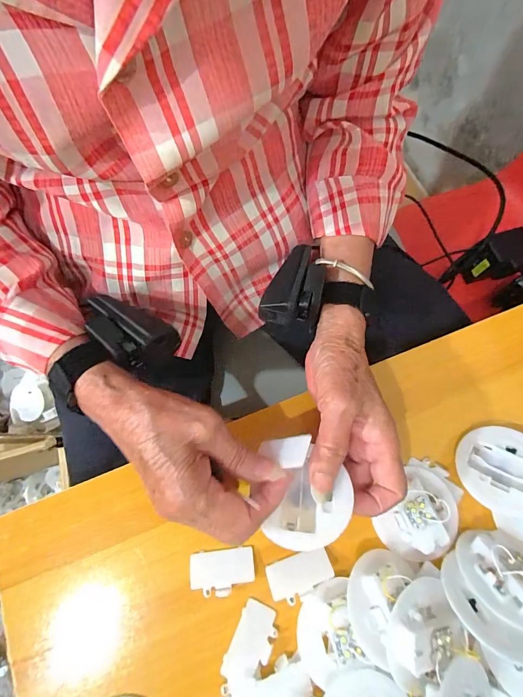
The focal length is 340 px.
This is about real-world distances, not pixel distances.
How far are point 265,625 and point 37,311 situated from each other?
0.275 metres

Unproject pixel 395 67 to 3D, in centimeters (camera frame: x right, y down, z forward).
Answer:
(9.2, -19.2, 23.3)

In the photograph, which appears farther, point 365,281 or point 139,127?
point 365,281

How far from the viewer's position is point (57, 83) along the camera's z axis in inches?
5.69

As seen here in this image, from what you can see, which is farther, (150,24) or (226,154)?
(226,154)

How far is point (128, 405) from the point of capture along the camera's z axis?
212mm

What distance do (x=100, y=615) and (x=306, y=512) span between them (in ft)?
0.585

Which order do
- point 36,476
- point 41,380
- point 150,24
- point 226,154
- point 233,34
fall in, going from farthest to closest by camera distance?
1. point 36,476
2. point 41,380
3. point 226,154
4. point 233,34
5. point 150,24

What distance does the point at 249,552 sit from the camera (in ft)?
0.861

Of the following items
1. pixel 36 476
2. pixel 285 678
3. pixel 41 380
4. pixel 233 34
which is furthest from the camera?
pixel 36 476

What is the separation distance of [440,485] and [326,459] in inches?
4.83

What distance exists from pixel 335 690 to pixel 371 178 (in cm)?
36.0

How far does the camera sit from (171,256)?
262mm

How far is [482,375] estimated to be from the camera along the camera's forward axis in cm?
31.2

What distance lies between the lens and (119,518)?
0.273 metres

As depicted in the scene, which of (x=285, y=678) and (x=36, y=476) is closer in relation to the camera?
(x=285, y=678)

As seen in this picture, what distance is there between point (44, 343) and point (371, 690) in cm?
30.9

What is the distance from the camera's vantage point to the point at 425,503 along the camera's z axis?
0.259m

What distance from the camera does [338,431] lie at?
0.215 m

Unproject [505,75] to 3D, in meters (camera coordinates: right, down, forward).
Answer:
(0.464, -0.521, 0.647)

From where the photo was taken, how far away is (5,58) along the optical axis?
0.135m

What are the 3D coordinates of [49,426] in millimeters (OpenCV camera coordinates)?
(-375, 137, 600)

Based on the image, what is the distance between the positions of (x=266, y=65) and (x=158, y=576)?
33.7cm
